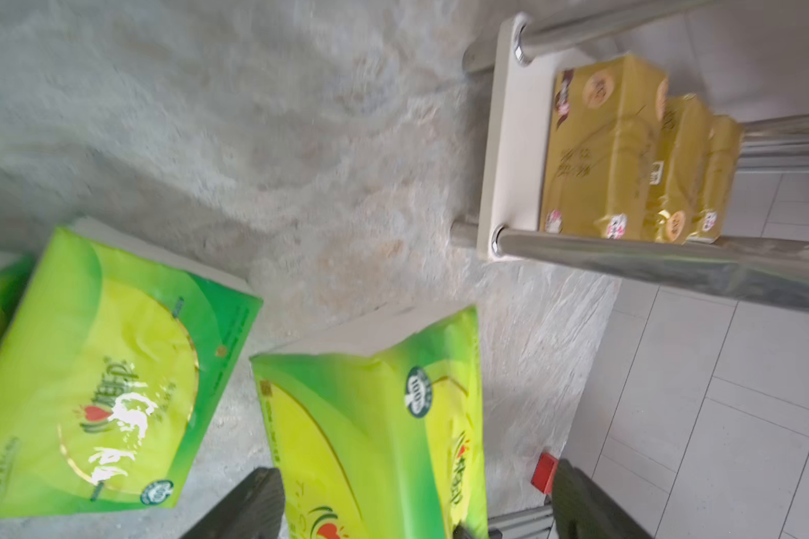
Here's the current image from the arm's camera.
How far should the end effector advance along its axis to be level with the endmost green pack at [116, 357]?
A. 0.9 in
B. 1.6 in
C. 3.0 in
C
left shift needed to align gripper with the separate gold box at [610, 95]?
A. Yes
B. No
B
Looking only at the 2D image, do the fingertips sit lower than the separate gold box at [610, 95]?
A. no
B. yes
B
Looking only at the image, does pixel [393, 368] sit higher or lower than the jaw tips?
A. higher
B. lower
A
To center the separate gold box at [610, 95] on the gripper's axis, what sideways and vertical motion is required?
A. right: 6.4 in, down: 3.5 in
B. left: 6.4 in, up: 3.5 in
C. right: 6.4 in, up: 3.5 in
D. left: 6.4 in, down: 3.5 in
C
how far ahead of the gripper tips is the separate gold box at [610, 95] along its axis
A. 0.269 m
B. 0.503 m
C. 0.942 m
A
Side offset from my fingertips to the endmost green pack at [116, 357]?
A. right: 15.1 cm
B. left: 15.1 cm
B
